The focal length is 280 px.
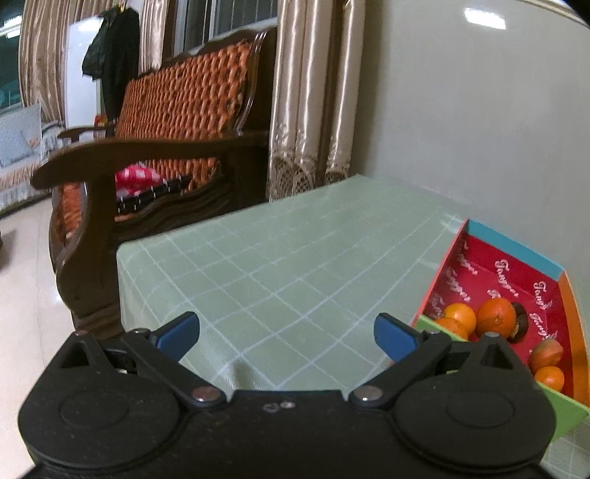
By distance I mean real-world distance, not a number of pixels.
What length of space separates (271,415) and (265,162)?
73.0cm

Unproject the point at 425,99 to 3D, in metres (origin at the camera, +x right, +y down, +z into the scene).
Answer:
(0.295, -0.327, 0.480)

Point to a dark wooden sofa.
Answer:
[155,162]

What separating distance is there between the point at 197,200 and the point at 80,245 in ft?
1.05

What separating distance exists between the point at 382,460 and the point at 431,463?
0.033 ft

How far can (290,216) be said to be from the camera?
1.276 feet

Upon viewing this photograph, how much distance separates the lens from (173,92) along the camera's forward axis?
942mm

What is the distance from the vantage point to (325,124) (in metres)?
0.57

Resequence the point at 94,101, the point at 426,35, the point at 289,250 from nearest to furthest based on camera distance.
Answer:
the point at 289,250 < the point at 426,35 < the point at 94,101

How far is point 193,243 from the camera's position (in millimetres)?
306

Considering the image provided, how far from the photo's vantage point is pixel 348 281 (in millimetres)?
271

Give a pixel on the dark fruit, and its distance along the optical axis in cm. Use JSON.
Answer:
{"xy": [520, 321], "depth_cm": 18.9}

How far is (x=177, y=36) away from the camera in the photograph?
1258mm

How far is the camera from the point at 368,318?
8.90 inches

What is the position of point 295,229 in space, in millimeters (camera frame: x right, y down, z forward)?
(7, -26, 354)

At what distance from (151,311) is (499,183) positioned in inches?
24.23

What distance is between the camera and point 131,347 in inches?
3.02

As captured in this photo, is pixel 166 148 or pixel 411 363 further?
pixel 166 148
